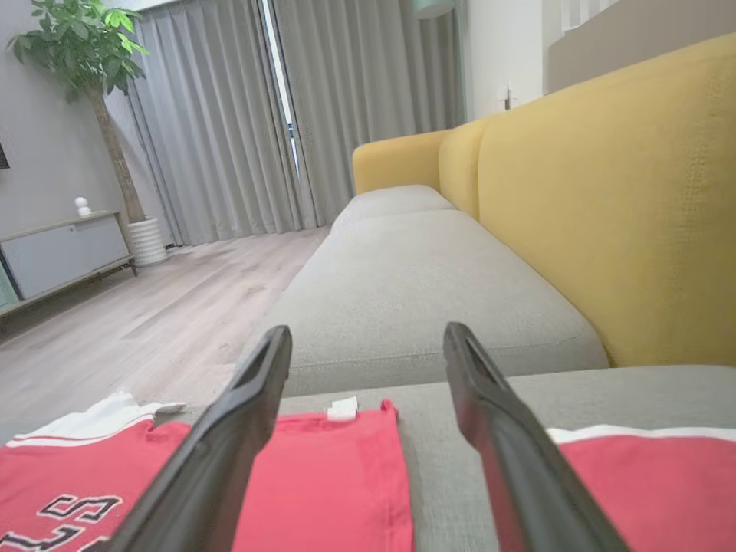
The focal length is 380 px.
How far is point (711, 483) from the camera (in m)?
0.183
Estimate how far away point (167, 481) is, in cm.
6.2
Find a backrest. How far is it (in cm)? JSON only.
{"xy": [667, 173], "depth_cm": 41.0}
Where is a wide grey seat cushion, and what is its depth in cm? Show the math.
Pixel: (415, 271)
Edge pixels: (269, 311), (551, 286)
Apparent size = √((551 - 269)² + (311 - 286)²) = 283 px
Actual size ≈ 49.8 cm
Depth = focal length × actual size / apparent size = 380 × 49.8 / 283 = 66.9 cm
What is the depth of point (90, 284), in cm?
277.4
